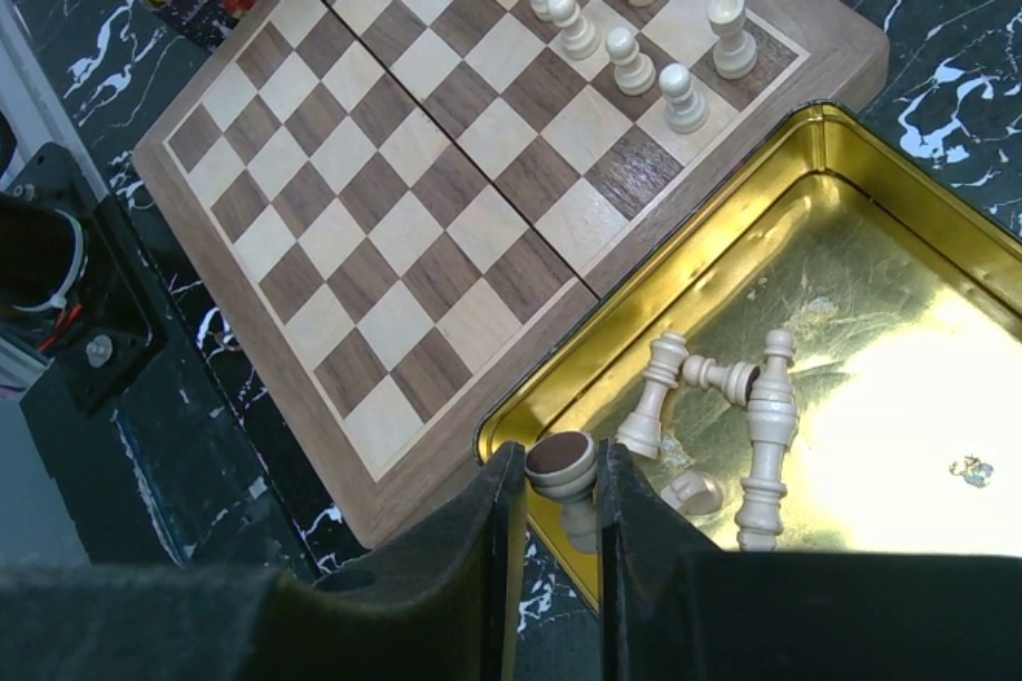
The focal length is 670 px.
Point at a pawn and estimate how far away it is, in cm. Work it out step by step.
Position in the image: (684, 101)
Opposite edges: (678, 64), (689, 132)
Size in the image = √((689 − 678)² + (132 − 64)²) = 69 px
True size ≈ 2.7 cm
Depth = focal length × true size / size in the image = 670 × 2.7 / 69 = 26.2 cm
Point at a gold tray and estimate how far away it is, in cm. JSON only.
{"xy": [1016, 431], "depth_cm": 22.2}
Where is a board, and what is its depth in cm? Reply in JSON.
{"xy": [406, 250], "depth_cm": 29.8}
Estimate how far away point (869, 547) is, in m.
0.231
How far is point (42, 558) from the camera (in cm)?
38.1
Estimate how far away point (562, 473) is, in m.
0.137
